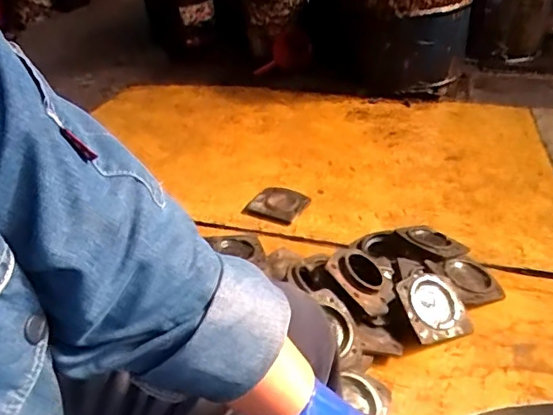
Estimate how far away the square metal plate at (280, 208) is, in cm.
157.1
